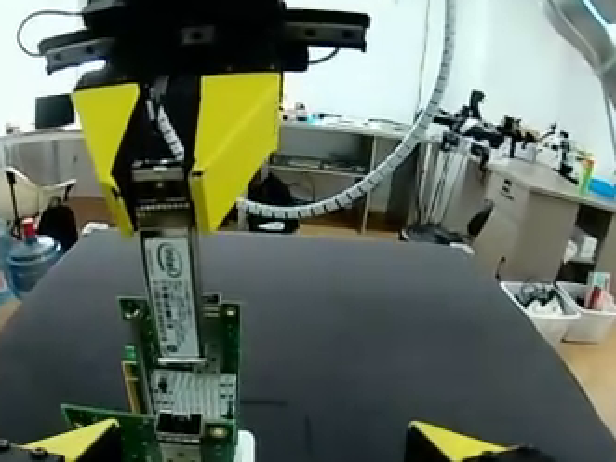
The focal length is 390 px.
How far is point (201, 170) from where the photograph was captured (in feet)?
0.321

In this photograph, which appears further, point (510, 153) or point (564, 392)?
point (510, 153)

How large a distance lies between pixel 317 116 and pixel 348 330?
2.381 m

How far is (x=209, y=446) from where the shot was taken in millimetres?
120

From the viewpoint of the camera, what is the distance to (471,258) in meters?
0.661

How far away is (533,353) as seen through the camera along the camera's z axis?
0.418 metres

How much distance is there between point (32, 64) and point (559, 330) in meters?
3.861

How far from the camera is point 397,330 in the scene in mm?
437

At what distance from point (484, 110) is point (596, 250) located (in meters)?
1.373

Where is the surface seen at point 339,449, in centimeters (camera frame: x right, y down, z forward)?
(2.9, 17.1, 27.5)

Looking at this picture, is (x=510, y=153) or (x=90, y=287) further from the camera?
(x=510, y=153)

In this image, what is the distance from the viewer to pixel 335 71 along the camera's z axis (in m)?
2.701

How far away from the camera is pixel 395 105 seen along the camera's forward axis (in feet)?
9.155

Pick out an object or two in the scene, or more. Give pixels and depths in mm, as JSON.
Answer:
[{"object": "optical module", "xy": [172, 267], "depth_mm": 103}]

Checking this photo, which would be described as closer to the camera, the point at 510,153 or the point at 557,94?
the point at 510,153

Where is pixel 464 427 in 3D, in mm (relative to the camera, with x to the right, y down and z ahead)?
(148, 172, 305)

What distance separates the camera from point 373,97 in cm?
276.9

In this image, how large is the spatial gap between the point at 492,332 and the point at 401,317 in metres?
0.126
